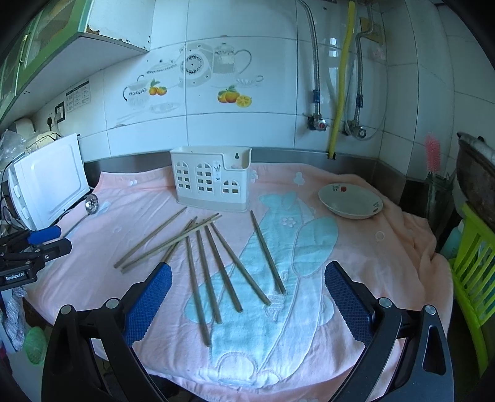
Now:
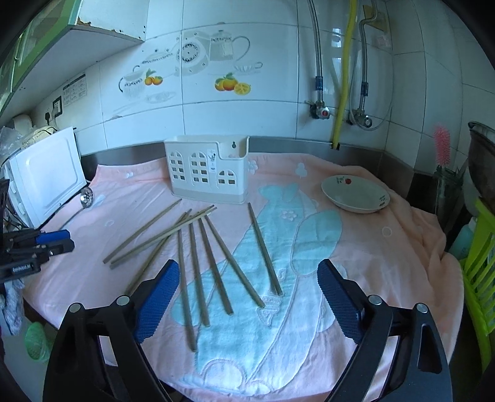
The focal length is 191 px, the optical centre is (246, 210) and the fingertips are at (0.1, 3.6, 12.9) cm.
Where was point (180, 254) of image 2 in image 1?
[189, 259]
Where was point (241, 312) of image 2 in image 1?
[250, 310]
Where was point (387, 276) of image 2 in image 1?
[380, 276]
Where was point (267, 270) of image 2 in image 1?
[271, 272]
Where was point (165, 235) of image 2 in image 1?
[174, 241]
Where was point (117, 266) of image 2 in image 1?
[128, 271]
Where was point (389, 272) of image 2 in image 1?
[382, 273]
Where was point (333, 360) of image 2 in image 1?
[333, 349]
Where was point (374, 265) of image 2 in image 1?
[368, 266]
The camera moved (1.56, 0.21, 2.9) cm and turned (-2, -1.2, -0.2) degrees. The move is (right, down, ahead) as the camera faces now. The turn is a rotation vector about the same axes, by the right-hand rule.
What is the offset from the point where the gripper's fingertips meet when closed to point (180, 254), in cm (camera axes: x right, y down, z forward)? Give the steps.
In image 1: (189, 259)
Lens distortion: too large to triangulate
Depth by eye: about 29.1 cm
Right of the camera: about -10.9 cm
Down from the camera: about 7.2 cm
From the fingertips = (right, down, depth) - fingertips = (-10.9, 7.2, 29.1) - (0.1, 3.6, 12.9) = (-11.0, 3.6, 16.2) cm
Between the fingers? no
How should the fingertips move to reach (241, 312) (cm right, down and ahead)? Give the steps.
In image 1: (250, 310)
Lens distortion: significant, but it mostly cancels in the depth
With the camera's turn undone = (250, 310) rotated by (2, 1.2, 0.2) degrees = (254, 302)
Disparity in x = 254 - 241 = 13 px
Pixels from centre = 254 - 246 = 8 px
Depth = (focal length * move right - pixels from centre * move ahead) / disparity = (191 * 1.56 - 8 * 2.9) / 13 = (297.96 - 23.2) / 13 = 274.76 / 13 = 21.1 cm
Right of the camera: about -0.6 cm
Down from the camera: about 12.6 cm
From the fingertips = (right, down, depth) - fingertips = (-0.6, 12.6, 21.1) - (0.1, 3.6, 12.9) = (-0.7, 9.0, 8.2) cm
Between the fingers? no
